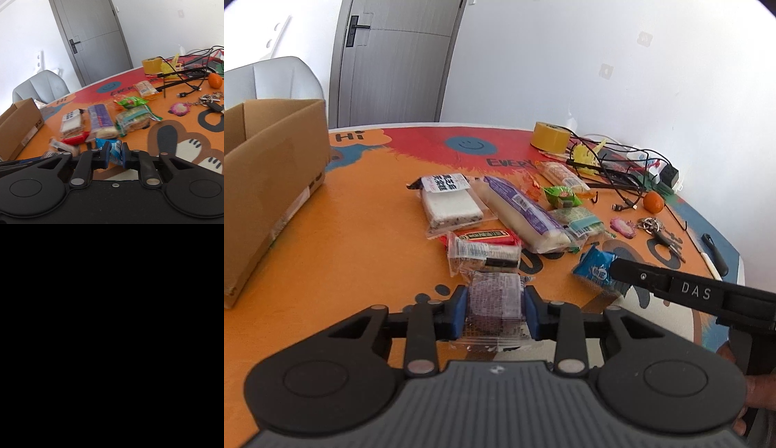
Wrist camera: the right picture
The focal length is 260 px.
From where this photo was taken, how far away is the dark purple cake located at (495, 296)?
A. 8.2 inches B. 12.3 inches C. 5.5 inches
C.
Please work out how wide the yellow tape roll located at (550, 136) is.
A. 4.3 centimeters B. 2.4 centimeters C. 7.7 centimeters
C.
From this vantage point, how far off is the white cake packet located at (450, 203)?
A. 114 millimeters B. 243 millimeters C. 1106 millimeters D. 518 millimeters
B.
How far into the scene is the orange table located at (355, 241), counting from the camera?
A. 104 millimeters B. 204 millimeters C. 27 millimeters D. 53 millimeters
B.
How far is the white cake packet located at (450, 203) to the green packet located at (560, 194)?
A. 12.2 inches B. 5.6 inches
B.
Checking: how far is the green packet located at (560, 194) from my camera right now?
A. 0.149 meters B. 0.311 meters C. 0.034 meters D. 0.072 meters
B.
